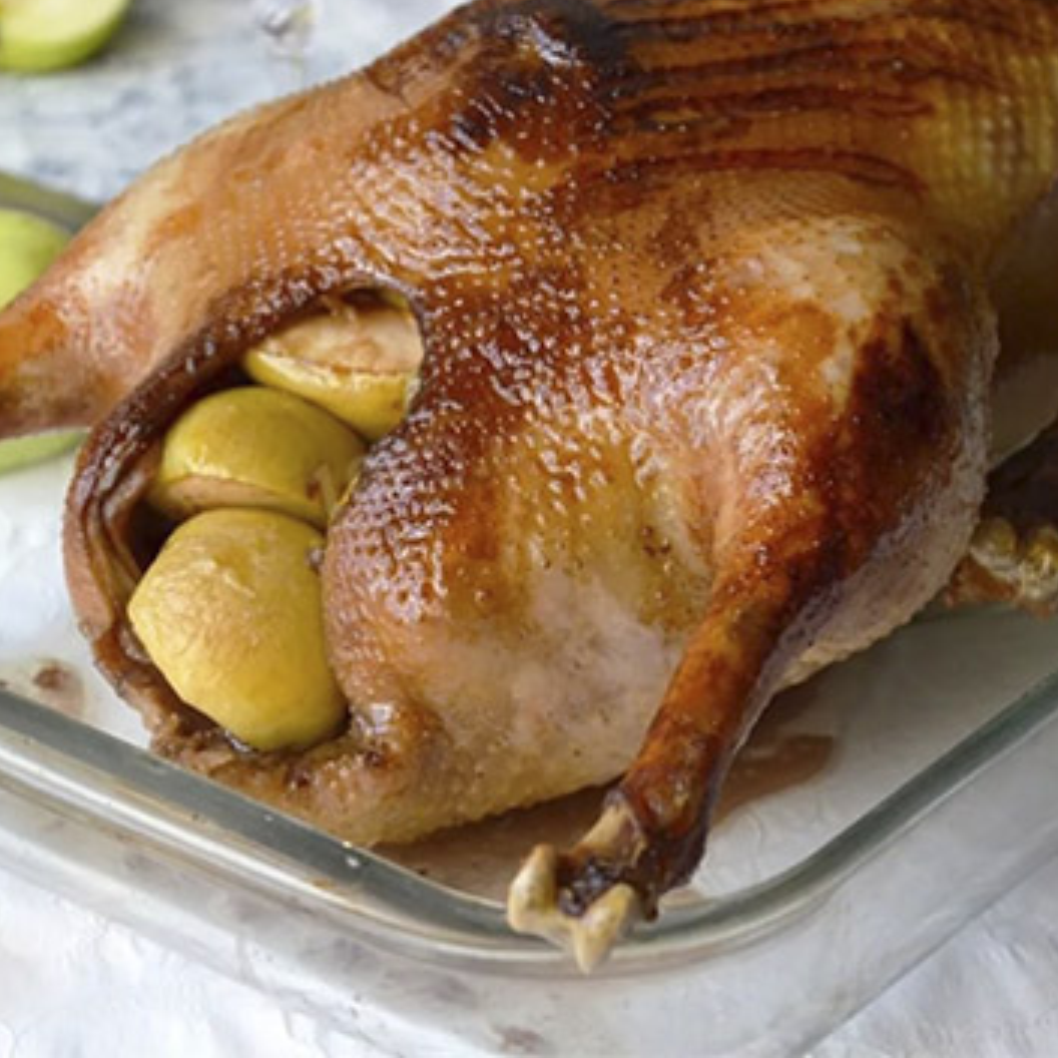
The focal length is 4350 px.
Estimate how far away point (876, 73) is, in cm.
94.0
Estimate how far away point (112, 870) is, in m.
0.914
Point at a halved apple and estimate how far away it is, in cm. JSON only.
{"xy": [241, 626], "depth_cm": 91.6}
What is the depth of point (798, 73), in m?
0.938
